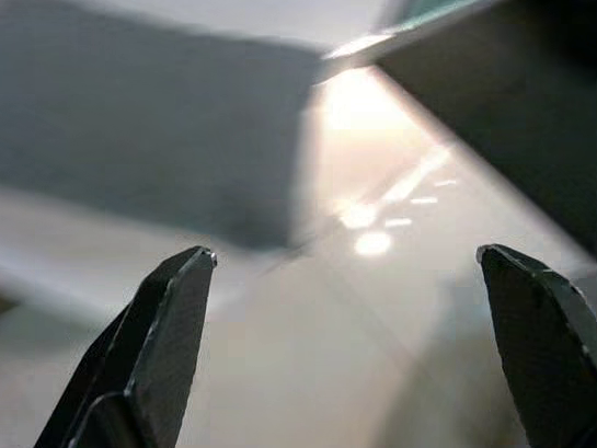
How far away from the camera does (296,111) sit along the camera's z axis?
0.490 meters

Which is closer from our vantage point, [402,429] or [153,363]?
[153,363]

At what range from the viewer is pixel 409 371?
930 millimetres

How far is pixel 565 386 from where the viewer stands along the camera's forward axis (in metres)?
0.075

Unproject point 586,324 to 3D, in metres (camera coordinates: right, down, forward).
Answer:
(0.050, 0.018, 0.075)

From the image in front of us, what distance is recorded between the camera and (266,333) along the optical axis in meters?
0.903

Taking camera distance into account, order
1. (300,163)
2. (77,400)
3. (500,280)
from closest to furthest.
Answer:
(77,400) < (500,280) < (300,163)

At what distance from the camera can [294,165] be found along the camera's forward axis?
0.471 meters

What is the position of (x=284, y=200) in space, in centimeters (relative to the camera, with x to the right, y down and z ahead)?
(-1.4, -2.4, 46.1)

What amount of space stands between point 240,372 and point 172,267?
2.662 ft

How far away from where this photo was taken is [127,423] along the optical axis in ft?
0.232

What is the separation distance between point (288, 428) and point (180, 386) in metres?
0.811

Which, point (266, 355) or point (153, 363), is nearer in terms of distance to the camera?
point (153, 363)

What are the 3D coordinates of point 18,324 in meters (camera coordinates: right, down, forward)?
(-0.523, 0.188, 0.859)

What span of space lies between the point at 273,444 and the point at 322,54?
662 millimetres

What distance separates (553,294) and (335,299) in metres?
0.917

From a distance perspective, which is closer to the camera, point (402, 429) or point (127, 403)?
point (127, 403)

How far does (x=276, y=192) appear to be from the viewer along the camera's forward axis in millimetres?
459

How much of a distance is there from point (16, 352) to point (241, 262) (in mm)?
589

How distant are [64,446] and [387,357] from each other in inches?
36.87

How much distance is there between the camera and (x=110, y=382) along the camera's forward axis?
0.069 metres

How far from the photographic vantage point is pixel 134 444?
0.074 metres

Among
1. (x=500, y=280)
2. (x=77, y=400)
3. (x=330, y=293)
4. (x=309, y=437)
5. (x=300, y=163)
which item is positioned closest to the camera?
(x=77, y=400)
